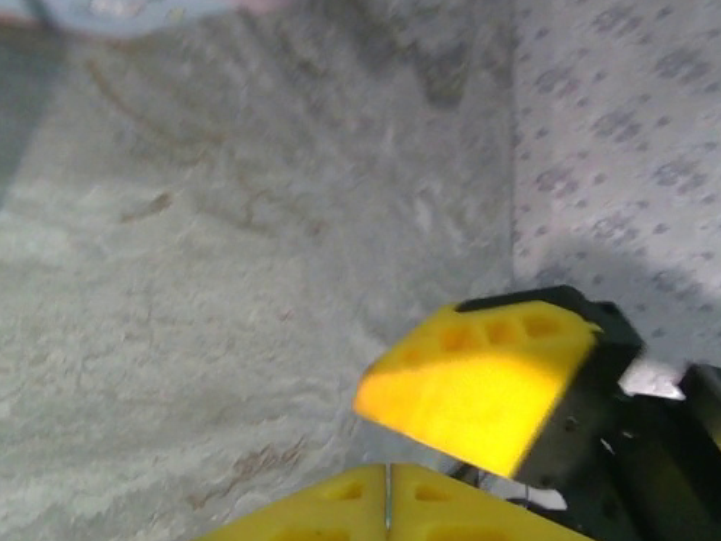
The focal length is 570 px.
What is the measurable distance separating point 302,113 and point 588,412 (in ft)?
0.644

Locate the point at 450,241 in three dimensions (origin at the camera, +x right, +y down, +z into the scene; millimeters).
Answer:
(74, -24, 465)

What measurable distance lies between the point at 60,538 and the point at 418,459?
27.4cm

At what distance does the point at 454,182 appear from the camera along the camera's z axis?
476 mm

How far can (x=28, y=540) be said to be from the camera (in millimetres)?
171

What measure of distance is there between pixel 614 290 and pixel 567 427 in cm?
51.5

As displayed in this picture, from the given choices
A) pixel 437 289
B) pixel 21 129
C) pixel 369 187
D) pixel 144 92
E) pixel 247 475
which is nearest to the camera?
pixel 21 129

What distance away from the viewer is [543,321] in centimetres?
14.1

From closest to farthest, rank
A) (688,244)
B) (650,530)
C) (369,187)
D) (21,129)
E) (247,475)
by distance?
(650,530) → (21,129) → (247,475) → (369,187) → (688,244)

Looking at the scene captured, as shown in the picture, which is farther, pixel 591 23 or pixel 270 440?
pixel 591 23

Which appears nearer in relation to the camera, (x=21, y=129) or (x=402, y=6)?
(x=21, y=129)

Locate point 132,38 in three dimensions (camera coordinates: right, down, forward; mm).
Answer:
(-80, -81, 201)

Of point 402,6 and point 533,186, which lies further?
point 533,186

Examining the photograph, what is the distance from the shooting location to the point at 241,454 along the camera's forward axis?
25.3 centimetres

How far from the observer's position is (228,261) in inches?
9.45

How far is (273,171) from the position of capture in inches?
10.35

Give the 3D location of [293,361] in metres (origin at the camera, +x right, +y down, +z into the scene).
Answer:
(-0.033, 0.046, 0.283)

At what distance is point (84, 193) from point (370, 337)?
199 millimetres

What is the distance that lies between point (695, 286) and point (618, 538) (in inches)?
20.96

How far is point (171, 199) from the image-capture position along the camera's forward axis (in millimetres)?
218

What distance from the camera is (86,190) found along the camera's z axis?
0.610ft

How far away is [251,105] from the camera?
0.248m

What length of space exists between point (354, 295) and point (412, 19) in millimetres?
203
